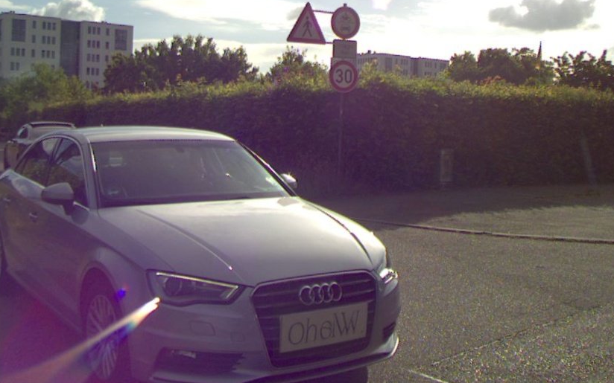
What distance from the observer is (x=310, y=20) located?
13.5 meters

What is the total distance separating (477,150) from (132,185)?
1139cm

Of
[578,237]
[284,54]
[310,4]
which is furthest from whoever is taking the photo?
[284,54]

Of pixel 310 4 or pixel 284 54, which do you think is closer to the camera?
pixel 310 4

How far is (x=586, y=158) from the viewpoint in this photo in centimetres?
1952

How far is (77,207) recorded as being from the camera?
4.46 meters

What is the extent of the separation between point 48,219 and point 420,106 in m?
11.0

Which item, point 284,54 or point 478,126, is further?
point 284,54

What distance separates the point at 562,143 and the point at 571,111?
905 millimetres

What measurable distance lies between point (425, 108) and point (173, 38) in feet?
56.3

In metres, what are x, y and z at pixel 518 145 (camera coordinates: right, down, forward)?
(4.80, -1.05, 17.32)

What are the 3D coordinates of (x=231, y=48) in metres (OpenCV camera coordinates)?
(-3.13, -5.67, 29.88)

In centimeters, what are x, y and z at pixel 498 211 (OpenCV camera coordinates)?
(302, 28, 1223)

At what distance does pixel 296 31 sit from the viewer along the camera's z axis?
13.4 m

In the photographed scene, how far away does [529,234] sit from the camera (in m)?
10.3

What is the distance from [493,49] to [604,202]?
174 feet

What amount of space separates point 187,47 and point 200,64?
2.73ft

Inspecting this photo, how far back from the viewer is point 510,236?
10.3 m

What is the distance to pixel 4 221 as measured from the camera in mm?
5935

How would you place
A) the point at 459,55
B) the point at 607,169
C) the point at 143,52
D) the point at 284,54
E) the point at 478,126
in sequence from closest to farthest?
the point at 478,126 < the point at 607,169 < the point at 143,52 < the point at 284,54 < the point at 459,55

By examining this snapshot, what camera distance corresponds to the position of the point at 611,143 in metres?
20.3

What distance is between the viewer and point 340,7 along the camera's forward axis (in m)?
13.7

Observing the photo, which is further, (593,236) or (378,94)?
(378,94)
